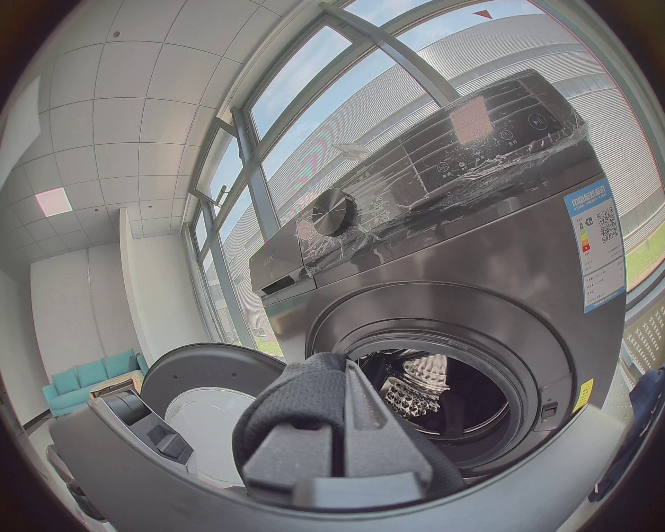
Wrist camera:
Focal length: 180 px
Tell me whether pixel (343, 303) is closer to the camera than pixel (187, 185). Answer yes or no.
yes

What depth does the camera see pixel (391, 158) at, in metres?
0.169 m from the camera.

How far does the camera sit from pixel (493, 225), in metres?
It's roughly 0.123 m from the lens.

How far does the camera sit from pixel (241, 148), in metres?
The depth is 1.479 m.

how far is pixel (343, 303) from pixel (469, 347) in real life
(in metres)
~0.171 m

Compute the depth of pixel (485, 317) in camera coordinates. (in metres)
Maybe 0.144 m.

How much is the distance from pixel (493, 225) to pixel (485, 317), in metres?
Around 0.091 m, point to point.

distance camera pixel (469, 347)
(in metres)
I'd estimate 0.158 m.

